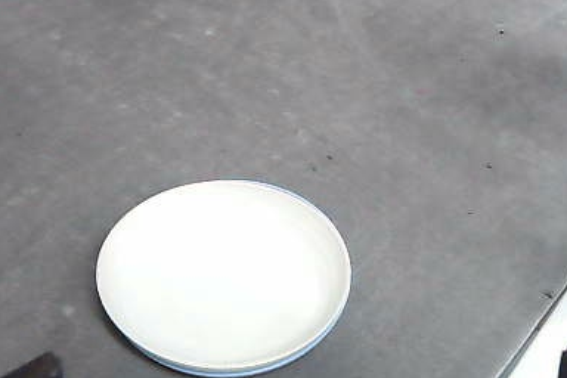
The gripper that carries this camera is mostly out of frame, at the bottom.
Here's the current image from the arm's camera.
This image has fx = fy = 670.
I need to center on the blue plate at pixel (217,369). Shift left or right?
Left.
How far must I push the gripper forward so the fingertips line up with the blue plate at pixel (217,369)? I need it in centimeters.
32.1 cm.
